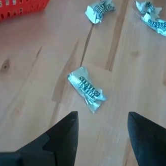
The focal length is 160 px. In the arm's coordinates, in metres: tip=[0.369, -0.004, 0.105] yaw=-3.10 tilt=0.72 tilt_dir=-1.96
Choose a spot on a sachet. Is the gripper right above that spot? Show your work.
Sachet: at (86, 89)
Where the gripper would land: (70, 128)
Error right in the picture ≈ 0.015 m
Error up in the picture ≈ 0.045 m
Picture right, in the arm's axes = (cos(yaw), sin(yaw)) = (cos(-3.10), sin(-3.10)) = (-0.999, -0.042)
Picture up, in the arm's axes = (-sin(yaw), cos(yaw)) = (0.042, -0.999)
Move = error right × picture right + error up × picture up = 0.015 × (-0.999, -0.042) + 0.045 × (0.042, -0.999) = (-0.013, -0.046) m
Goal = tip + move = (0.369, -0.004) + (-0.013, -0.046) = (0.356, -0.050) m
Length of the move = √((-0.013)² + (-0.046)²) = 0.048 m
Lined up (within 0.02 m)? 0.048 ≥ 0.02, so no
